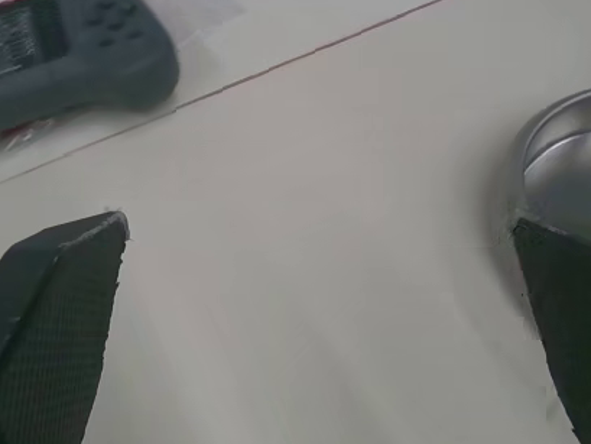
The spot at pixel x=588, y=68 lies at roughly 0.272 meters from the camera.
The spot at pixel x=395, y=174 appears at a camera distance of 0.242 meters.
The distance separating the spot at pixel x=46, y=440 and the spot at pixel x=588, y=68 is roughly 0.283 meters.
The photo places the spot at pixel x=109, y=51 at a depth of 0.246 meters.
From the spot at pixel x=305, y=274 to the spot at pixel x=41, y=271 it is 0.152 meters.
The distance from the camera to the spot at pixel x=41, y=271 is 0.070 meters.
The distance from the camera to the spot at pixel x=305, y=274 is 0.217 meters.
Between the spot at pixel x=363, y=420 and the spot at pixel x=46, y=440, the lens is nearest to the spot at pixel x=46, y=440.
